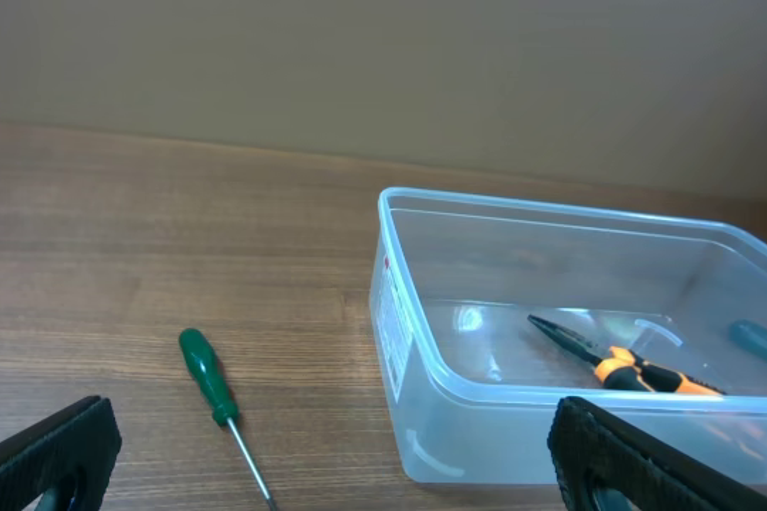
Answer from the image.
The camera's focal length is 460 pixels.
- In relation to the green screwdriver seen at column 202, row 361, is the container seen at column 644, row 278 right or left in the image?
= right
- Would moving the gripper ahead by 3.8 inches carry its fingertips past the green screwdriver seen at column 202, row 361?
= No
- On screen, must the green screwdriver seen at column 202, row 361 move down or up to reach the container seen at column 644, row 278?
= up
